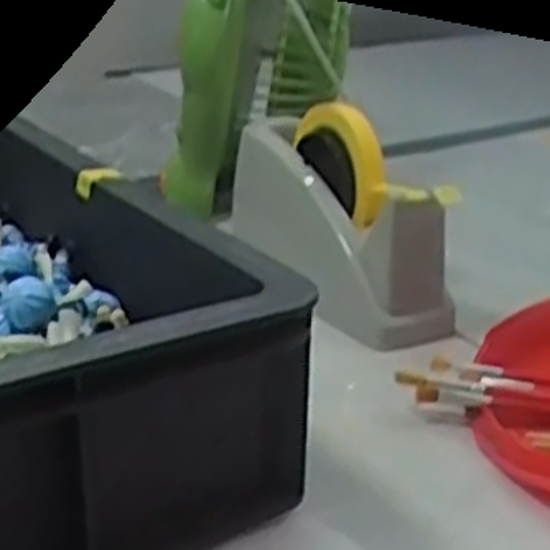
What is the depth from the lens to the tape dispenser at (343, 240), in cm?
76.1
